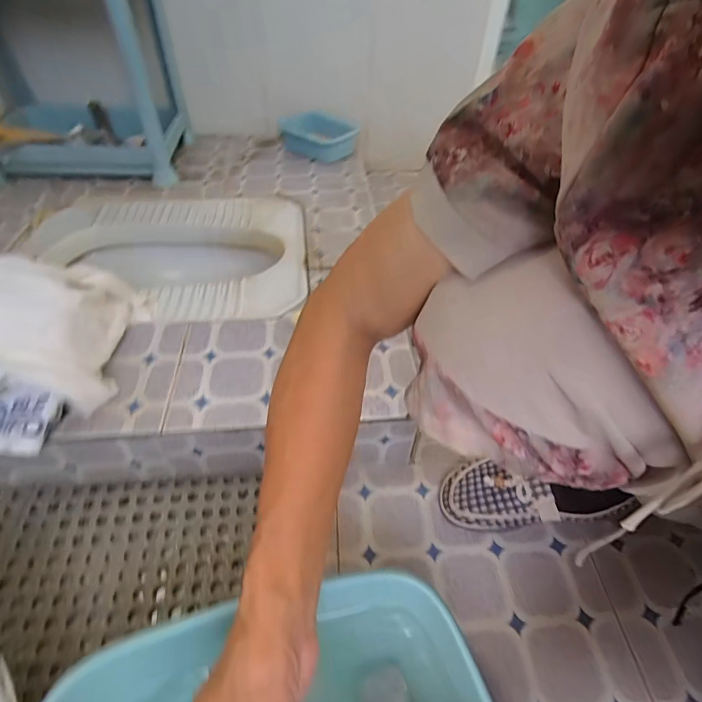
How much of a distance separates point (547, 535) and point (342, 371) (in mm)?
375

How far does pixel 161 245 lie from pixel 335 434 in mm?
677

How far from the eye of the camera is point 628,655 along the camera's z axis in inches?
16.81

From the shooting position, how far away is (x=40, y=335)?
1.448 ft

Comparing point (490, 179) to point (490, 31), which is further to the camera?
point (490, 31)

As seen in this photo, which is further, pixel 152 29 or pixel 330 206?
pixel 152 29

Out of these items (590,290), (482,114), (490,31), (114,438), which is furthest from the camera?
(490,31)

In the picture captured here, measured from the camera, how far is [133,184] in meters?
0.87

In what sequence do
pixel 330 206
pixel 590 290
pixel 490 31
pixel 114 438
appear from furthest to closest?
pixel 490 31
pixel 330 206
pixel 114 438
pixel 590 290

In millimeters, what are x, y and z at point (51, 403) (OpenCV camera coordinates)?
(-316, 56, 439)

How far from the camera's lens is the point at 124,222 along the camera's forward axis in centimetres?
80.7

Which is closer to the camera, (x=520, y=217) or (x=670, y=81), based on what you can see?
(x=670, y=81)

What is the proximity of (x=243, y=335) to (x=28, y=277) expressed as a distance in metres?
0.25

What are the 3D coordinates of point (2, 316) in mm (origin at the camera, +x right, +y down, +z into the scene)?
(-366, -37, 438)

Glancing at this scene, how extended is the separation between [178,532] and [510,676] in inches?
14.98

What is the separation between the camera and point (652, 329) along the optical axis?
172mm

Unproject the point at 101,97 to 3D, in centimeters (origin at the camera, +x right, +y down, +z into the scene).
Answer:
(-56.7, -57.5, 94.4)

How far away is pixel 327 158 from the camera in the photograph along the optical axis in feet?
3.29

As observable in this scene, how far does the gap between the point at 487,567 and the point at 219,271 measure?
69.0 cm

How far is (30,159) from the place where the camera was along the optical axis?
84.7 cm

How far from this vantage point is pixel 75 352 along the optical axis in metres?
0.46

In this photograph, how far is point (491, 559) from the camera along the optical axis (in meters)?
0.49

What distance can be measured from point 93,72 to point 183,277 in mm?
480
